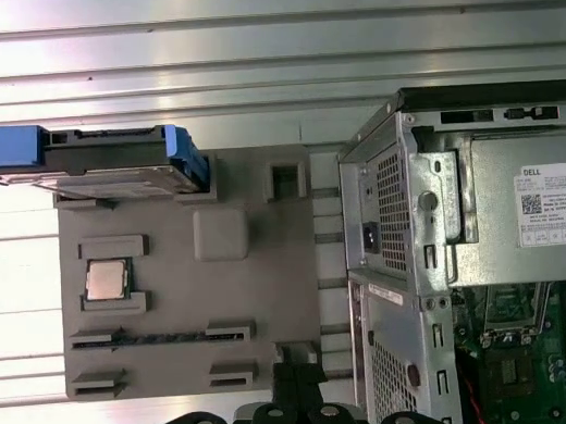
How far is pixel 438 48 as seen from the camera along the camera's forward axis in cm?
39.8

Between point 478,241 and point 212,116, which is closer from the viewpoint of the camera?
point 478,241

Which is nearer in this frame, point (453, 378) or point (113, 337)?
point (453, 378)

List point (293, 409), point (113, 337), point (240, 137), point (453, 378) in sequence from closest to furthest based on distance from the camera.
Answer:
point (293, 409)
point (453, 378)
point (113, 337)
point (240, 137)

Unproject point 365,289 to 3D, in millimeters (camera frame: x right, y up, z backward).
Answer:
(59, -56, -312)

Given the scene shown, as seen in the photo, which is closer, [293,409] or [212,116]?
[293,409]

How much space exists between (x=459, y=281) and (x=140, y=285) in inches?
9.96

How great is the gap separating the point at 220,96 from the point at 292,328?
0.213 m

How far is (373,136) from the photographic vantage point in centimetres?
27.5

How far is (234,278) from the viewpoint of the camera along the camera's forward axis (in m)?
0.367

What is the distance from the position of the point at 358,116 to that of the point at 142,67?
19.8 centimetres

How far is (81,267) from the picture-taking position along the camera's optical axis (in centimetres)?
35.8

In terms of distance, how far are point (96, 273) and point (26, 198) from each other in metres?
0.095

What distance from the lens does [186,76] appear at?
383 millimetres

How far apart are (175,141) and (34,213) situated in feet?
0.754

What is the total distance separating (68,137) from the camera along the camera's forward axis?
21.9 cm

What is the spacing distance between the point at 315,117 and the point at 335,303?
0.541 ft

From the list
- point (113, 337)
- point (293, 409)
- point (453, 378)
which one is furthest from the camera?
point (113, 337)

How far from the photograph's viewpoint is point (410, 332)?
22.2 centimetres

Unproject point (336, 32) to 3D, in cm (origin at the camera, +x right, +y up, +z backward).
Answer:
(4.8, 16.2, -39.2)

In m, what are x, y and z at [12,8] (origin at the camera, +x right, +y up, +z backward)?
(-0.242, 0.183, -0.376)

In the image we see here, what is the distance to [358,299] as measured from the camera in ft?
1.119

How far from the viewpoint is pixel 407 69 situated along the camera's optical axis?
39.5 cm
